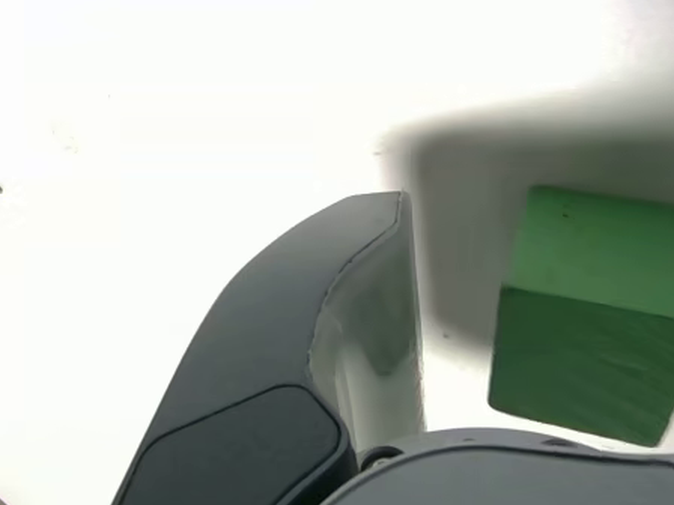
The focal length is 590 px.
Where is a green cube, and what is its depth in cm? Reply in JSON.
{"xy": [605, 307], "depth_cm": 11.0}
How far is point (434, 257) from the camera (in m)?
0.168
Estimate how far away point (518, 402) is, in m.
0.128
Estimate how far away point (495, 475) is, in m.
0.059
